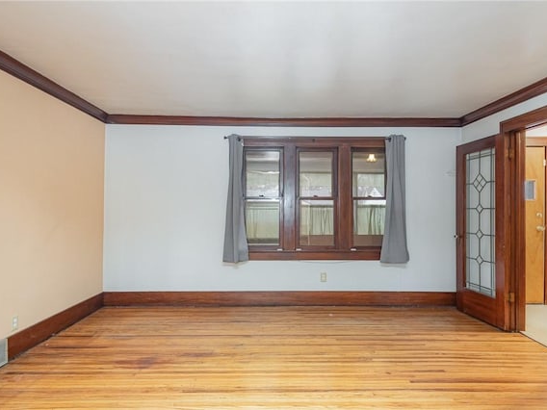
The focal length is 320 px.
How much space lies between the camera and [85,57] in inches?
103

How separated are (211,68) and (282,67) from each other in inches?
24.0

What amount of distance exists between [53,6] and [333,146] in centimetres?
324

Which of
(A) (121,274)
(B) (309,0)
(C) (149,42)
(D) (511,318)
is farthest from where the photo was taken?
(A) (121,274)

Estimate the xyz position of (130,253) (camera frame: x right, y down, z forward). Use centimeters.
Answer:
(-188, 64, 431)

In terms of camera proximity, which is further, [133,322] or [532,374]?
[133,322]

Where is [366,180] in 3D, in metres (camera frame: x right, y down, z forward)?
(1.29, -0.34, 4.45)

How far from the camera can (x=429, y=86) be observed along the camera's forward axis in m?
3.11

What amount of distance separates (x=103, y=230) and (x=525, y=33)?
4712 mm

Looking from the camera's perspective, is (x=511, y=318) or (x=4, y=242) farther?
(x=511, y=318)

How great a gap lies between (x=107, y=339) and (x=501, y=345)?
381 centimetres

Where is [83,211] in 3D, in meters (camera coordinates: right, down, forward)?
(-2.21, 0.07, 3.83)

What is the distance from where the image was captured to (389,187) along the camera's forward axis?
425cm

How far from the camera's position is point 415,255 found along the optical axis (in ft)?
14.2

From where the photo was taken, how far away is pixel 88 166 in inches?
155

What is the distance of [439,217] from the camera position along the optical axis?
433 cm

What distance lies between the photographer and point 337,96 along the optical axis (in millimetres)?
3416

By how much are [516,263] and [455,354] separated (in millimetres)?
1298

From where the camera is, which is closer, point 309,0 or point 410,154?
point 309,0

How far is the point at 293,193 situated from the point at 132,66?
2384 mm

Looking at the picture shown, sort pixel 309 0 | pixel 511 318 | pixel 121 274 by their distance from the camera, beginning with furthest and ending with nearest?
pixel 121 274, pixel 511 318, pixel 309 0

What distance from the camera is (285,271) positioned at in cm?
434

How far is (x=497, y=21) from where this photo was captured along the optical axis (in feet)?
6.64
